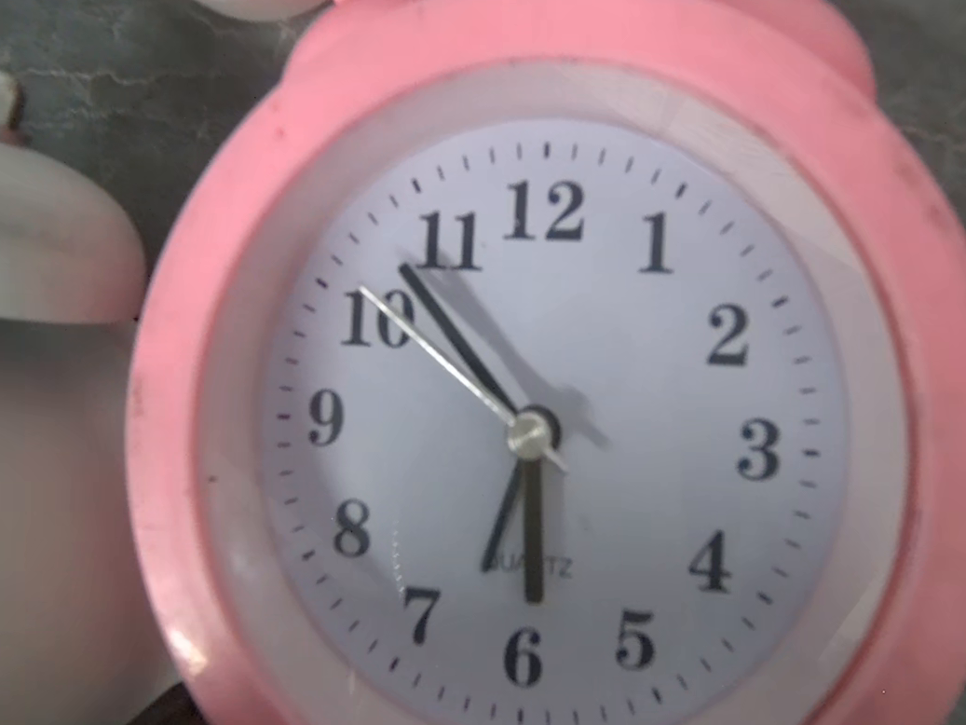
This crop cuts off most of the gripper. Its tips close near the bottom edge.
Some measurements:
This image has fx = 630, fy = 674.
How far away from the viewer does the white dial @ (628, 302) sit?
Around 8.3 cm.
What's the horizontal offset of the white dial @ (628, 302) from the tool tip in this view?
Should be 1.4 cm to the right.
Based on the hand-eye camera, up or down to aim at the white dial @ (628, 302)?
Up in the wrist-cam view.
